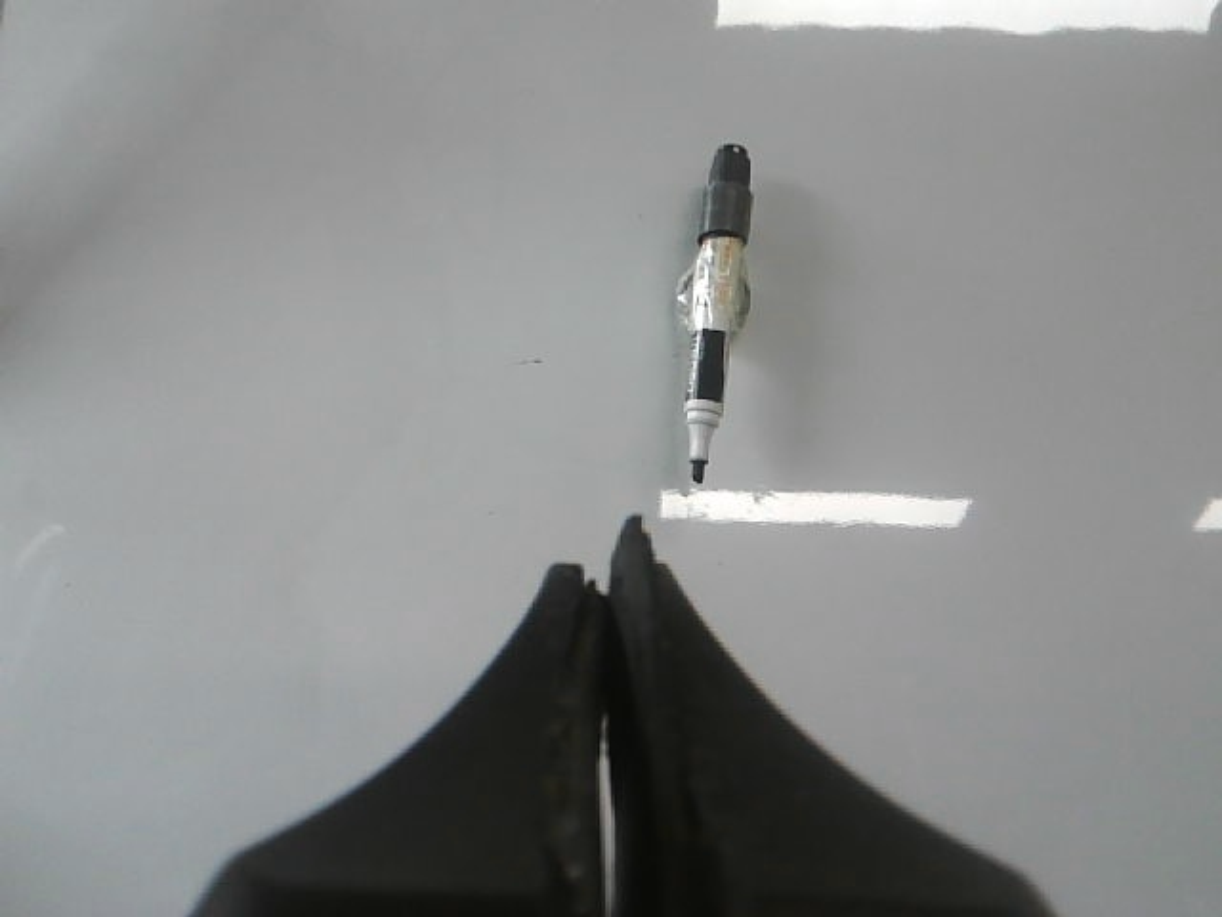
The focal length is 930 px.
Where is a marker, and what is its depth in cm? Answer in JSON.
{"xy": [711, 308], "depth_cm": 35.7}
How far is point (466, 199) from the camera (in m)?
0.392
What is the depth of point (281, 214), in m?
0.391
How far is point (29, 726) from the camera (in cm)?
35.1
